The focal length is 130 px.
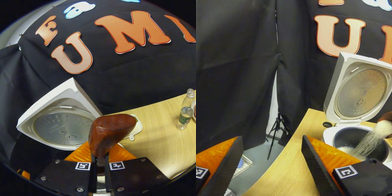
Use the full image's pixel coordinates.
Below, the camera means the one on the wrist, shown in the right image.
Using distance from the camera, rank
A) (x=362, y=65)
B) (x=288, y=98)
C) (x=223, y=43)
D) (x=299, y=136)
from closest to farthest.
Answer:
(x=362, y=65) → (x=223, y=43) → (x=299, y=136) → (x=288, y=98)

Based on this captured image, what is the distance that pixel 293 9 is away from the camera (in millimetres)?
760

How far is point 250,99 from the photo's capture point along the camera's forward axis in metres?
0.803

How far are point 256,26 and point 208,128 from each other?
0.708 m

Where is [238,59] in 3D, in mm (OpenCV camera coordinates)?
(-280, -225, 577)

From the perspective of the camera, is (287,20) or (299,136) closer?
(299,136)

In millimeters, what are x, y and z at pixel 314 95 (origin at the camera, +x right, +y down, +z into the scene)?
(175, -19, 1050)

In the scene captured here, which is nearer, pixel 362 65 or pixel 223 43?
pixel 362 65

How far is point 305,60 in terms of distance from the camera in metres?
0.979

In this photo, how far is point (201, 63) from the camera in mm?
366

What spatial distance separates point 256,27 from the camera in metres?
0.630

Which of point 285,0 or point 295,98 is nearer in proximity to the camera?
point 285,0

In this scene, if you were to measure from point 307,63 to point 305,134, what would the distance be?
0.625 m

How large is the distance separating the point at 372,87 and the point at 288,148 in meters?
0.442

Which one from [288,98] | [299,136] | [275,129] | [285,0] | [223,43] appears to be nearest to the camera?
[223,43]

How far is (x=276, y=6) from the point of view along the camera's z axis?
753 mm

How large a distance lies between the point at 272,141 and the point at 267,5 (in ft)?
5.239

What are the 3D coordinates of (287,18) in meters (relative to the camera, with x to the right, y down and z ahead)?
(-0.025, -0.697, 0.807)

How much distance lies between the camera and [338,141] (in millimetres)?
432

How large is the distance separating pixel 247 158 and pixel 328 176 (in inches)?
54.67

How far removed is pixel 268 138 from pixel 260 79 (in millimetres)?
1092

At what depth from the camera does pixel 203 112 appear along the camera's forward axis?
0.444 meters

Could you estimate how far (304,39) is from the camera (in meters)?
0.889
